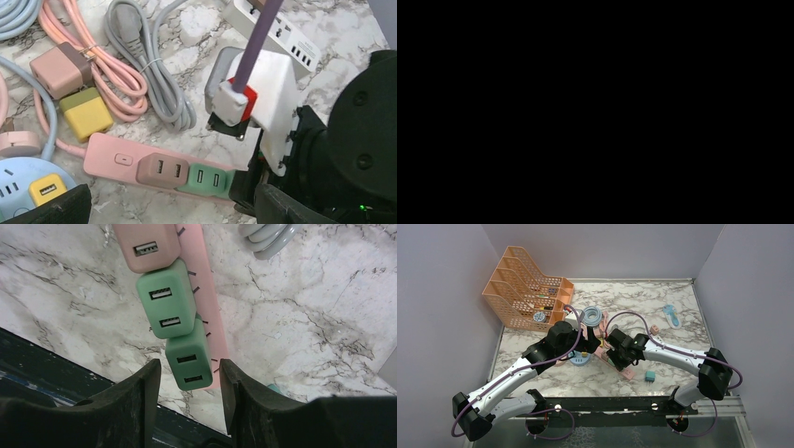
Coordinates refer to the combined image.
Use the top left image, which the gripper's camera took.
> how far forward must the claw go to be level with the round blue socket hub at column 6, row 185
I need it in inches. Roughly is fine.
3in
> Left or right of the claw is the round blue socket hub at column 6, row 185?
left
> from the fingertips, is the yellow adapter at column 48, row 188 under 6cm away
no
